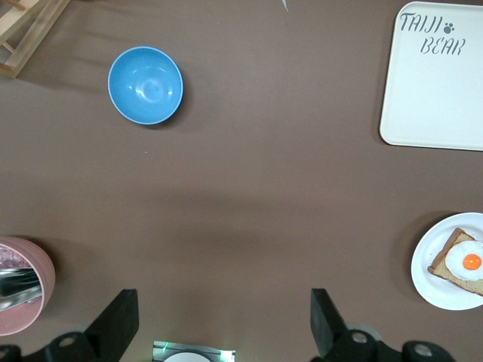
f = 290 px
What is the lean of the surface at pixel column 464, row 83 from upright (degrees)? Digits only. 89
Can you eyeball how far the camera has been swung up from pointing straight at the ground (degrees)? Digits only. 10
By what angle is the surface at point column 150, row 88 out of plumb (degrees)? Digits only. 83
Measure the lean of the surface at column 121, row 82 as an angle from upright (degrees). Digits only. 44
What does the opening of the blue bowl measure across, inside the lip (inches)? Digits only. 4.9
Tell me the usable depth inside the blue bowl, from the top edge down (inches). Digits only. 1.5
